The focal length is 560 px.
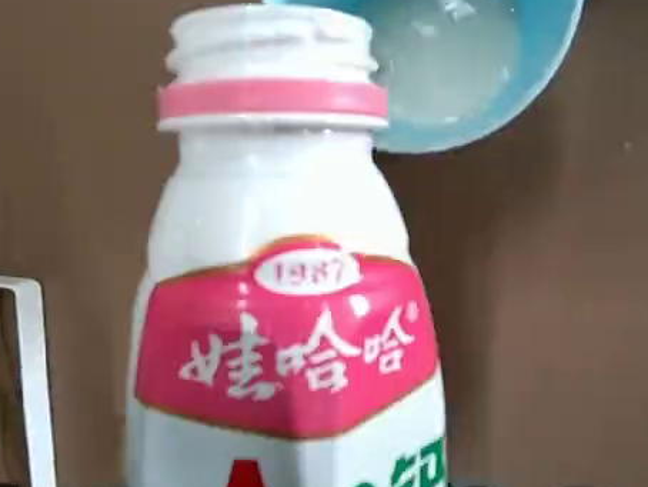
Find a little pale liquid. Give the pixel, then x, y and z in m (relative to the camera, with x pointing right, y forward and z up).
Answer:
(436, 32), at (0.041, 0.201, 0.076)

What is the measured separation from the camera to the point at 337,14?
0.086 metres

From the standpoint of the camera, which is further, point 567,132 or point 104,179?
point 104,179

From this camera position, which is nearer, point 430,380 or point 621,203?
point 430,380

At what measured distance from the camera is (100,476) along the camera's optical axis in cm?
28.0

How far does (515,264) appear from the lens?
8.44 inches

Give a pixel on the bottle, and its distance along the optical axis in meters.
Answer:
[287, 384], 0.073 meters

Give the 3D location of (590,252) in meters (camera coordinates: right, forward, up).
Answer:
(0.101, 0.207, -0.003)

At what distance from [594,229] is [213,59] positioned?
17.0 centimetres

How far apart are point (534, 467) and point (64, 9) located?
0.282 metres

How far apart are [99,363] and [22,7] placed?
0.547ft

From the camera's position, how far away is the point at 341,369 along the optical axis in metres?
0.075

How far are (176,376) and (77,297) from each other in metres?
0.215

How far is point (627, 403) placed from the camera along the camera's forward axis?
0.690 ft

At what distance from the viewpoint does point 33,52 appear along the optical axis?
10.11 inches

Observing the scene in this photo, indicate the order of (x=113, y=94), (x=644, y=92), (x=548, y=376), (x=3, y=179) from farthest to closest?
(x=3, y=179) > (x=113, y=94) > (x=548, y=376) > (x=644, y=92)

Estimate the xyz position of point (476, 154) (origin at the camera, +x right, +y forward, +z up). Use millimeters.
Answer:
(59, 212, 34)

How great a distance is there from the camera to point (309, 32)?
8.4 centimetres

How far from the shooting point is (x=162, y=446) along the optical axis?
8.0 centimetres
